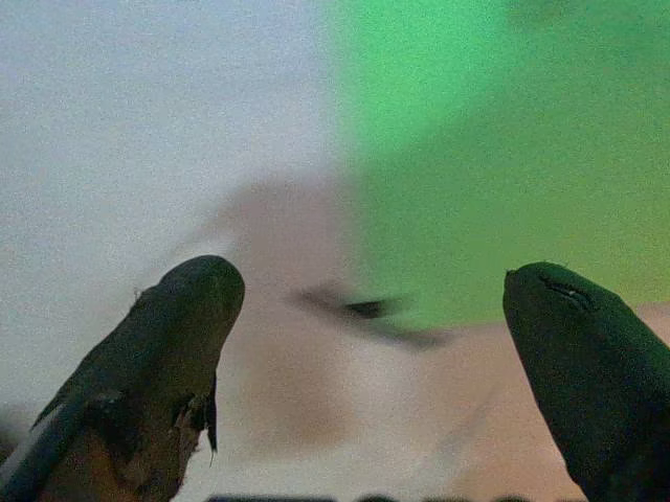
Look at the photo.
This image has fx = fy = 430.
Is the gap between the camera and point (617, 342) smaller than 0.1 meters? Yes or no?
yes

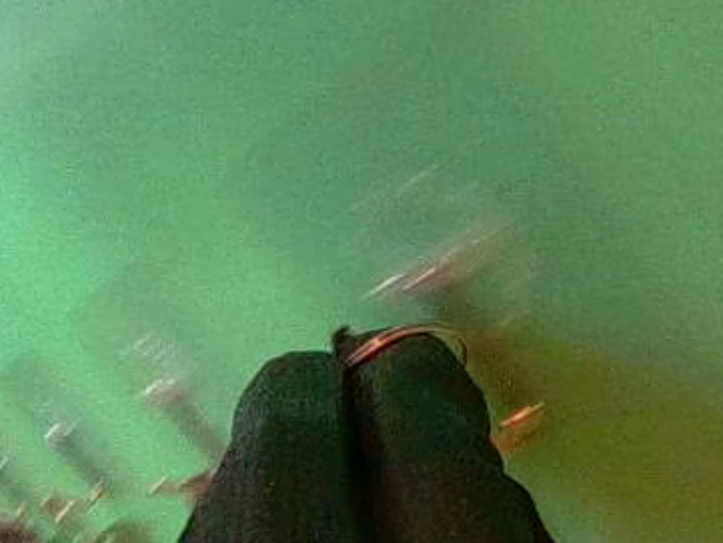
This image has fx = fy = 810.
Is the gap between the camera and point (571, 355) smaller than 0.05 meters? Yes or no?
no

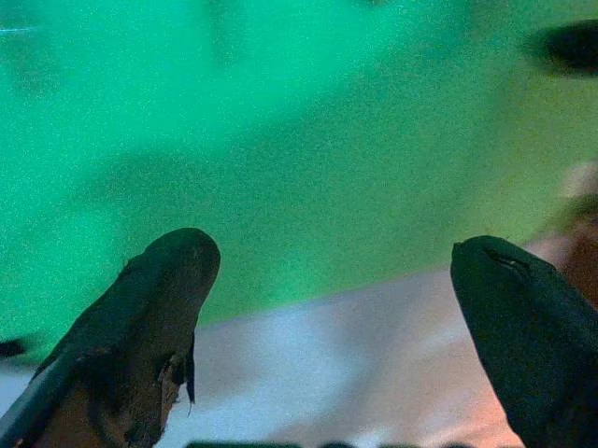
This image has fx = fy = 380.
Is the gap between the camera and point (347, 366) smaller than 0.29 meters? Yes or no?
no

